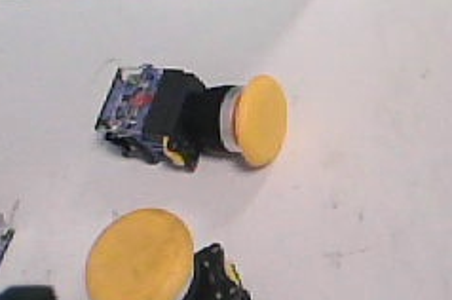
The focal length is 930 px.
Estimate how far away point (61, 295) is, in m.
0.38
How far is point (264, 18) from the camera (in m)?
0.44
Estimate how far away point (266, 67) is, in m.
0.43
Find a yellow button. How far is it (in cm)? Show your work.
Position in the image: (143, 261)
Opposite edges: (88, 264), (192, 264)
Size in the image = 192 - 88 = 104 px
True size ~ 3.6 cm
Distance = focal length * true size / size in the image = 930 * 3.6 / 104 = 32.2 cm
